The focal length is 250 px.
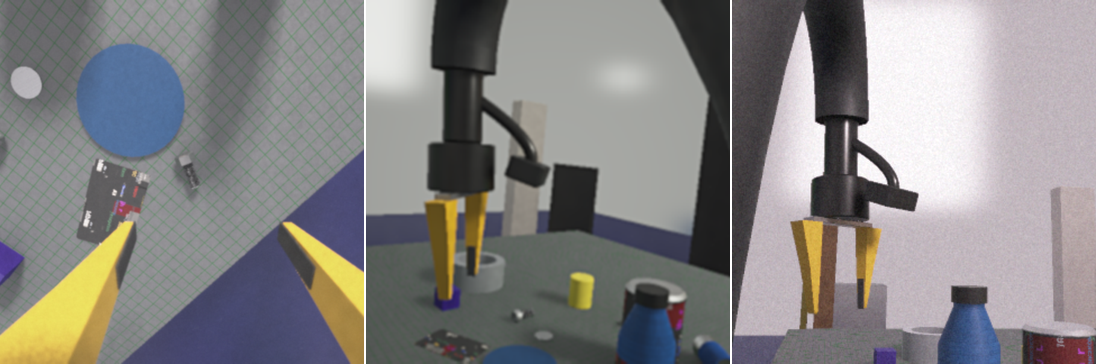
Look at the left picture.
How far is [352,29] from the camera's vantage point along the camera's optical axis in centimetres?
20.2

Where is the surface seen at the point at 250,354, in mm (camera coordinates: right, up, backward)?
(314, -787, -1139)

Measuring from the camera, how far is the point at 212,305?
3.505 ft

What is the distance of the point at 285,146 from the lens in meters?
0.228

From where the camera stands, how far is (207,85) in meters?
0.215

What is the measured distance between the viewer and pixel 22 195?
9.62 inches

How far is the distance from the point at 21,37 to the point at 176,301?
28.7cm

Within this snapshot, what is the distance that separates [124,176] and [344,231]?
102.4 cm

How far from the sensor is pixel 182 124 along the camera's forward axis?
22.4 cm

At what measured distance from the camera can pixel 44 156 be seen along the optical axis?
234mm

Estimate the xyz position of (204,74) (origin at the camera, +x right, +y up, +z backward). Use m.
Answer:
(0.019, 0.091, -0.213)

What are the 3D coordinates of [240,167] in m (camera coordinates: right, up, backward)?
(0.055, 0.014, -0.234)

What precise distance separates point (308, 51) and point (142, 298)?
288 mm

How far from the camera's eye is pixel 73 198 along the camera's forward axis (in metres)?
0.245

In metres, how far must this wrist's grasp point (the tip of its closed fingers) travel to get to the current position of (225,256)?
0.145

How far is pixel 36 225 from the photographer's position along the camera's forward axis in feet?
0.828

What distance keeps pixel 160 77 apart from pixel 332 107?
0.152 m

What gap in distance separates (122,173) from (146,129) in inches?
1.89

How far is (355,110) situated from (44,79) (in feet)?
0.890
